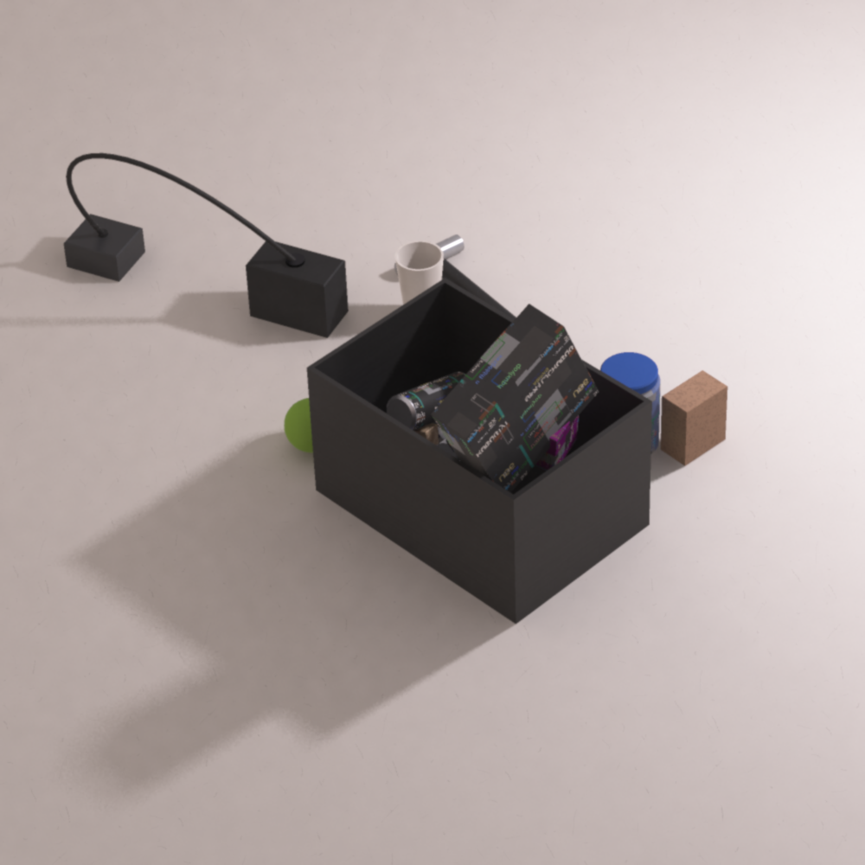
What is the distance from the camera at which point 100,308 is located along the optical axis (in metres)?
4.499

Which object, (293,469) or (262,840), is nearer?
(262,840)

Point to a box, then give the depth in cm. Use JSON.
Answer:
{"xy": [515, 399], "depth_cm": 382.9}

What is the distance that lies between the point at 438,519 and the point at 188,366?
581mm

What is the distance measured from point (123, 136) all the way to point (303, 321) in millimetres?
584

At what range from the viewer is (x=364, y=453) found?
404.2 cm

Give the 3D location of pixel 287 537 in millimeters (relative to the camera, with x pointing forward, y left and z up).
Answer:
(4116, 195, -142)

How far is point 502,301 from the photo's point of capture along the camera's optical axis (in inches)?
176.48

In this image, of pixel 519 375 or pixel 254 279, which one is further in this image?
pixel 254 279

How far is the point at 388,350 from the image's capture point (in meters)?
4.146

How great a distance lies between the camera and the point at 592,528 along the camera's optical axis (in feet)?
13.144

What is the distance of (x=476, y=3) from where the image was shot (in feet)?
16.654

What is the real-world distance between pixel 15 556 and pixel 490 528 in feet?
2.187

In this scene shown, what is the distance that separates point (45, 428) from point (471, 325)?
0.629 meters

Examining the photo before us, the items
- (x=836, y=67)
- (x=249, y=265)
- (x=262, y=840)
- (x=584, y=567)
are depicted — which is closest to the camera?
(x=262, y=840)

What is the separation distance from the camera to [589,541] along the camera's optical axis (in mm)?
4017

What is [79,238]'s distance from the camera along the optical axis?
14.921 ft

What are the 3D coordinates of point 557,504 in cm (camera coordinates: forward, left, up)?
(391.5, -16.0, -9.3)
